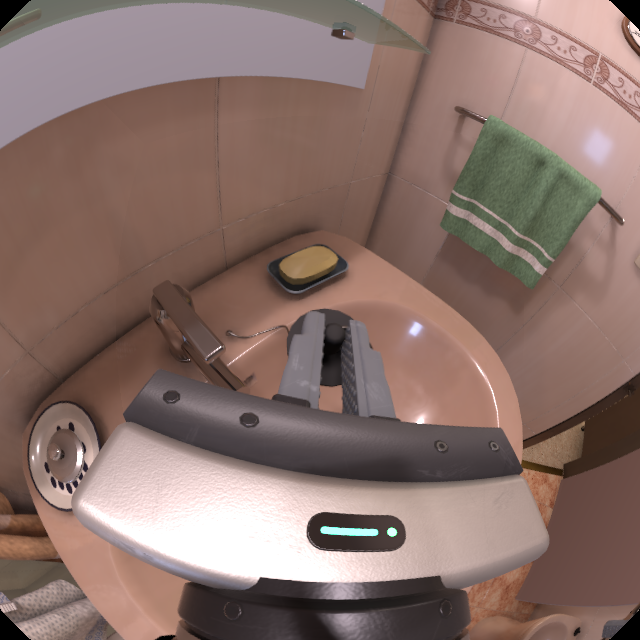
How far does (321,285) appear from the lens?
40.0cm

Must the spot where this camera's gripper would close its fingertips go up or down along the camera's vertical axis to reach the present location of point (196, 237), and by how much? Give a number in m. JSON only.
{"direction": "up", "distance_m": 0.117}

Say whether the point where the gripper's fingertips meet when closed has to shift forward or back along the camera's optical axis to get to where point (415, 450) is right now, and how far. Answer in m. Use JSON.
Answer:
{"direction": "back", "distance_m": 0.095}

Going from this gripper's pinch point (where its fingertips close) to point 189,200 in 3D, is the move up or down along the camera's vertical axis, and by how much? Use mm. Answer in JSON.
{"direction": "up", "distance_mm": 150}

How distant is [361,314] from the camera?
401 mm

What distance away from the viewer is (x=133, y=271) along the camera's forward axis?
0.257 meters

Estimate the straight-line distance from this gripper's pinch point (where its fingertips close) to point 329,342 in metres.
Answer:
0.012

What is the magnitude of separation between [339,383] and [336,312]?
4.8 cm

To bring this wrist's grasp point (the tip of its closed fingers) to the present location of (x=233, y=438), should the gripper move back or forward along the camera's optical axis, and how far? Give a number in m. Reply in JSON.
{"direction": "back", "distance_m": 0.102}

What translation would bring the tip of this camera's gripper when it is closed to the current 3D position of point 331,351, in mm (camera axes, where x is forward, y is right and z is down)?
(-2, -1, 12)

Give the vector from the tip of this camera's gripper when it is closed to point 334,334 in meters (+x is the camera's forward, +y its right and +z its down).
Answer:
(-0.010, 0.000, 0.002)

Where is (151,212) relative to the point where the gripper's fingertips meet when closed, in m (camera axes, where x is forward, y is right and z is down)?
(0.080, -0.197, -0.127)

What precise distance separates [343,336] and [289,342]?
0.034m

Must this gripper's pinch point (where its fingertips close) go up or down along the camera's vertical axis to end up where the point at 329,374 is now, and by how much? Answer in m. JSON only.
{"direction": "down", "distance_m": 0.026}

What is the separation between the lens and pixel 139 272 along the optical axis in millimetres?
266

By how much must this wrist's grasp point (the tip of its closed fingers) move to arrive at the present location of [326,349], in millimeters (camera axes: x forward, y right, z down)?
(-2, -4, 11)

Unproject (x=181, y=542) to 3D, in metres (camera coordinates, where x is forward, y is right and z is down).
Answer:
(0.027, -0.023, 0.036)

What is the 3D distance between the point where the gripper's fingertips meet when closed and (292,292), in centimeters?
21.8

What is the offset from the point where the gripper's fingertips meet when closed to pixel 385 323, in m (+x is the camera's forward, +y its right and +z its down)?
(0.260, 0.098, -0.001)

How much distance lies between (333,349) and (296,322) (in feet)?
0.101
